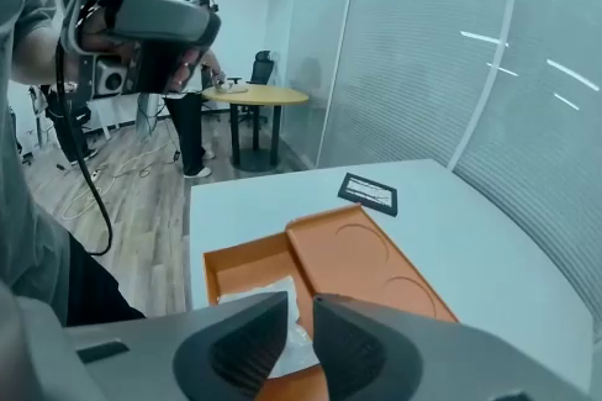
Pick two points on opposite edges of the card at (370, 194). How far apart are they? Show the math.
Real size ~ 15.5 cm
Endpoints: (342, 184), (398, 204)
Size in the image = sqrt((398 - 342)**2 + (204 - 184)**2) = 59 px
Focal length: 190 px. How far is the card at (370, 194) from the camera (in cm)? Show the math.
Depth = focal length * real size / size in the image = 190 * 15.5 / 59 = 49.9 cm
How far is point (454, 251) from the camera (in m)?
0.353
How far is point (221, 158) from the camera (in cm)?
203.8
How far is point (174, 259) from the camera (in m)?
1.071
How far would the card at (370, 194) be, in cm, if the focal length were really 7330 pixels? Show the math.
Depth = focal length * real size / size in the image = 7330 * 15.5 / 59 = 1925.7 cm
